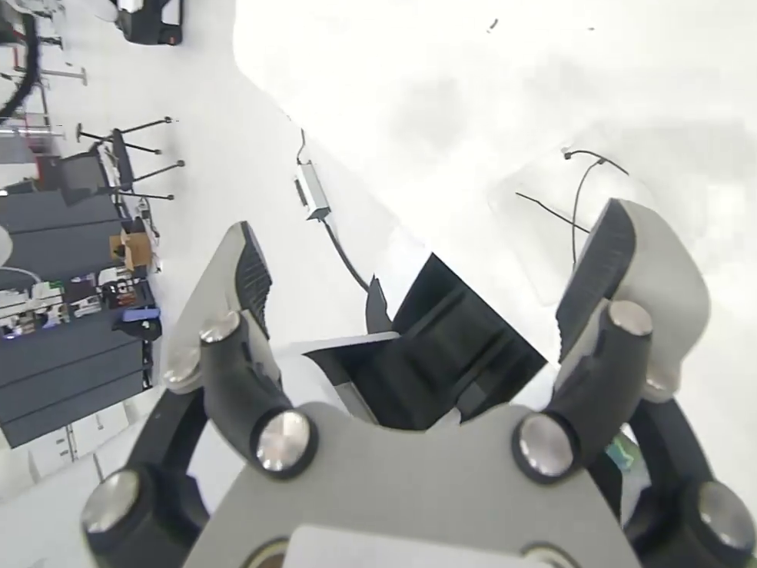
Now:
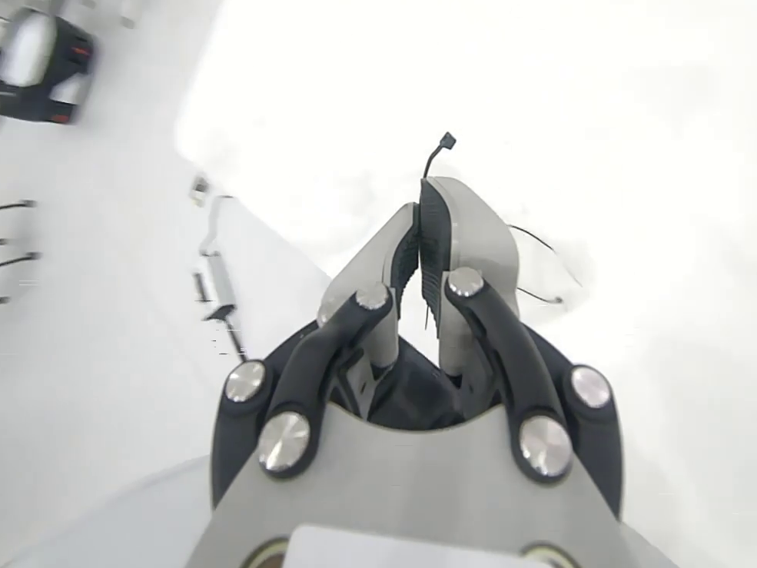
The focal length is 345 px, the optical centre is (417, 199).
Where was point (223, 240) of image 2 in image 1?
[312, 150]
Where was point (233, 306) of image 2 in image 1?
[327, 208]
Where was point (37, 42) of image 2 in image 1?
out of view
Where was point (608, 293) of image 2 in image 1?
[729, 248]
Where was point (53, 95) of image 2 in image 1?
[163, 18]
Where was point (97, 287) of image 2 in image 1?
[229, 189]
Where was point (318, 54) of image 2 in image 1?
out of view
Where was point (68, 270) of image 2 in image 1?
[207, 175]
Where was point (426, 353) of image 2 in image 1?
[479, 288]
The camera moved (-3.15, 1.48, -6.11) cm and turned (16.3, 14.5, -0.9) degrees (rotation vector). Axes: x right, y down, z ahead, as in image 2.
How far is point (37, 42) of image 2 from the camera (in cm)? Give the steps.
Match in image 1: out of view, so can't triangulate
Depth ≈ 202.7 cm
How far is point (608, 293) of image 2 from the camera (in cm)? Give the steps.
Match in image 1: (729, 248)
Lens distortion: small
Corrected for the turn = (729, 248) rotated by (-16.3, -14.5, 0.9) degrees = (613, 341)
Disparity in y = 341 - 293 = 48 px
Pixels from centre = 341 - 199 = 142 px
Depth = (focal length * move down - pixels from centre * move ahead) / disparity = (345 * 1.48 - 142 * (-6.11)) / 48 = (510.6 - (-867.62)) / 48 = 1378.22 / 48 = 28.7 cm
